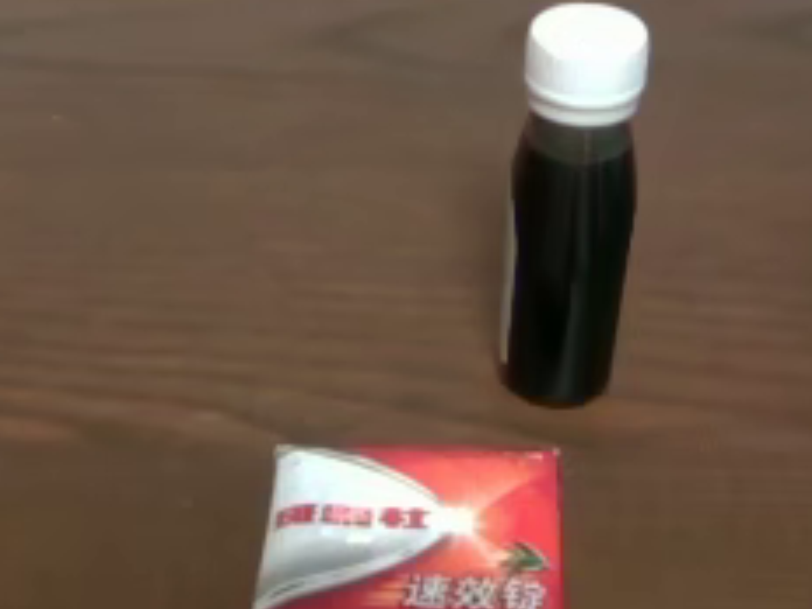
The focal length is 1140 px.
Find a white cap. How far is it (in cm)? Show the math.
Location: (586, 40)
Opposite edges: (526, 64), (645, 64)
Apparent size = 645 - 526 = 119 px
Actual size ≈ 2.9 cm
Distance = focal length × actual size / apparent size = 1140 × 2.9 / 119 = 27.8 cm
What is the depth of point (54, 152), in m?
0.47
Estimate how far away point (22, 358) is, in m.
0.37
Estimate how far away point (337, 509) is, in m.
0.26
